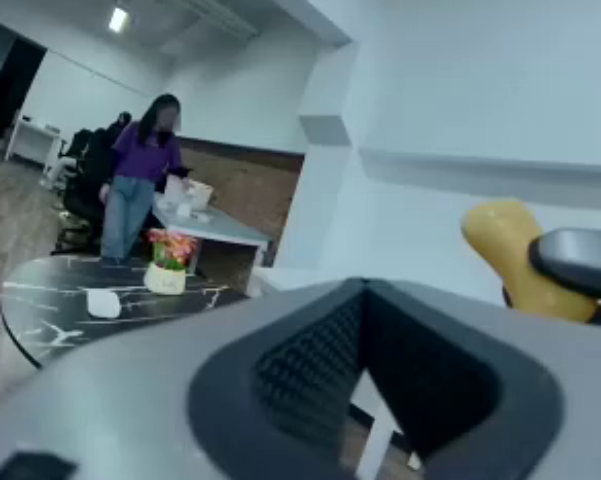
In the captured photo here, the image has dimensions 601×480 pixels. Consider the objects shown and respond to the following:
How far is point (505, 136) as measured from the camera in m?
1.061

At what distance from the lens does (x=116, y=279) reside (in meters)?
0.970

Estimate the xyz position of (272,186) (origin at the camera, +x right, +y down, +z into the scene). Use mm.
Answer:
(-234, -428, 2578)

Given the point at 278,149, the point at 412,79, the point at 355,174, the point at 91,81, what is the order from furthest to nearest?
the point at 91,81 > the point at 278,149 > the point at 355,174 > the point at 412,79

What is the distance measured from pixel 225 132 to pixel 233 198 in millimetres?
716

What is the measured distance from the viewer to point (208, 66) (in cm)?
399.9

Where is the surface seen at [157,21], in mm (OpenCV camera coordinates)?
(-2537, -3291, 4140)

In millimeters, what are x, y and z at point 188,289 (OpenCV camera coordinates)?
(-380, 178, 1115)

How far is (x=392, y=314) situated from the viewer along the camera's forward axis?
0.104m

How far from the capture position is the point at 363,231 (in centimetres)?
179.1

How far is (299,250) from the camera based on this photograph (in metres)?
1.913

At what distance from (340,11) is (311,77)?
0.483m

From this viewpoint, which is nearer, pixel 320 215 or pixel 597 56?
pixel 597 56

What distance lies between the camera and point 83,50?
481.1 cm

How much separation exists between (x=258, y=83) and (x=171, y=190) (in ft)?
4.264

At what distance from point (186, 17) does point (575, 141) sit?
494.7 centimetres

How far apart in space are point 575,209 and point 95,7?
24.648ft

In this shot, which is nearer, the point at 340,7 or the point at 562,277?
the point at 562,277

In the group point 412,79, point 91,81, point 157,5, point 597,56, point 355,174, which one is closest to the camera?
point 597,56

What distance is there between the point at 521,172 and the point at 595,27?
74.0cm

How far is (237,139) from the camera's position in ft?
9.521

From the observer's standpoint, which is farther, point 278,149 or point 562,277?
point 278,149

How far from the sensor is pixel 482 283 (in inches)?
49.95
